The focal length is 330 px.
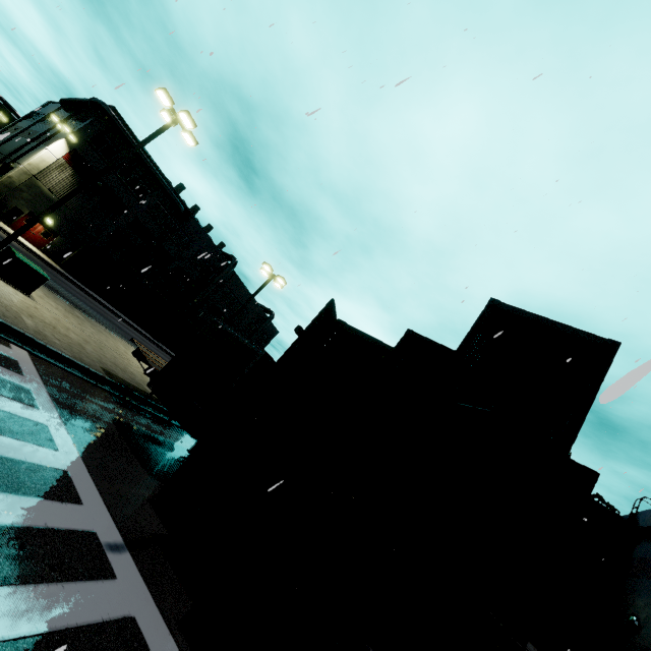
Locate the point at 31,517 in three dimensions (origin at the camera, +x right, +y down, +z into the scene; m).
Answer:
(-3.82, 2.49, 4.23)

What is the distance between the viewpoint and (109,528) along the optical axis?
16.9 feet

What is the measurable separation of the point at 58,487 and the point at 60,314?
40.6ft

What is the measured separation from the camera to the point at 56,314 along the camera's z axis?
13914mm

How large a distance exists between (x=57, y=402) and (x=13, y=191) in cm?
3382

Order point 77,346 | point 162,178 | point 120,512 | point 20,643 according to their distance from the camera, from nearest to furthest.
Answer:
1. point 20,643
2. point 120,512
3. point 77,346
4. point 162,178

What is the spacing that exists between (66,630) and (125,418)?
7.59 m

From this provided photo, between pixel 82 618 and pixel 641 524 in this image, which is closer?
pixel 82 618

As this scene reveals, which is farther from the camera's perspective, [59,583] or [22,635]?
[59,583]

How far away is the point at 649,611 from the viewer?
510 inches

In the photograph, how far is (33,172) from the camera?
29656 millimetres

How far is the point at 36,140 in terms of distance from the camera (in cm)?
3422

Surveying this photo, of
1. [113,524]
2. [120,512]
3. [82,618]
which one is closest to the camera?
[82,618]

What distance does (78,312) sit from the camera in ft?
60.1

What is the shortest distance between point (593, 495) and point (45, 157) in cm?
5039

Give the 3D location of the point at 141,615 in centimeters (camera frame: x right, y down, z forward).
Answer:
(-235, 372, 417)

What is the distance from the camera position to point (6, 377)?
6.84 m

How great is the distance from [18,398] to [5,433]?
158cm

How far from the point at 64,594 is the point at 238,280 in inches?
1985

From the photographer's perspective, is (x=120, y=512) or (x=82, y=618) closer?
(x=82, y=618)

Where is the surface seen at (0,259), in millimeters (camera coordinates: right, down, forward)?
(-12371, -2497, 12391)

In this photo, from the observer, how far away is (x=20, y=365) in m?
7.84

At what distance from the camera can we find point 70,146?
101ft
